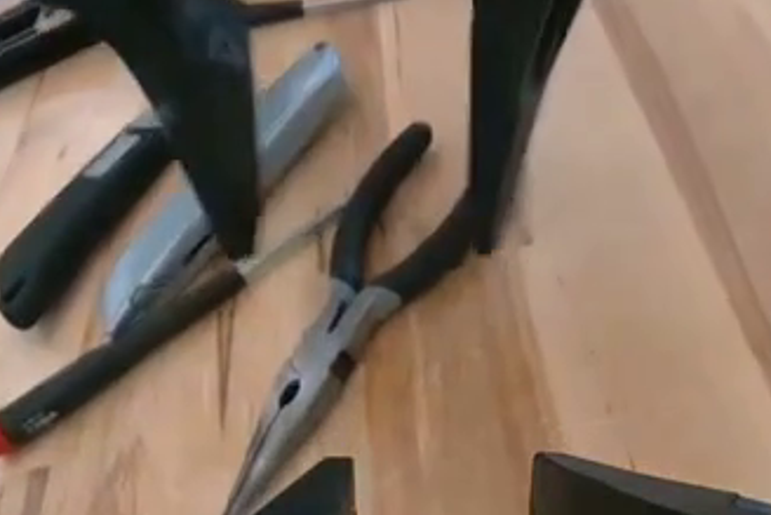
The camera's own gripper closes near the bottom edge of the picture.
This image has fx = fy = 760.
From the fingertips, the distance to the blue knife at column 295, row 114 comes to 23.4 cm.
